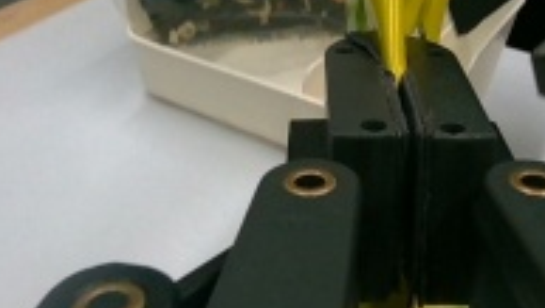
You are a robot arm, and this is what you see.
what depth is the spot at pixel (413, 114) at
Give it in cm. 8.8
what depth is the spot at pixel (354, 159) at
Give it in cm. 8.2
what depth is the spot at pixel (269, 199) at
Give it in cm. 7.3
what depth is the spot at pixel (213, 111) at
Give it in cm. 39.9
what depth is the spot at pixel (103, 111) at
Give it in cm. 42.1
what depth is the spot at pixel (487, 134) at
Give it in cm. 8.0
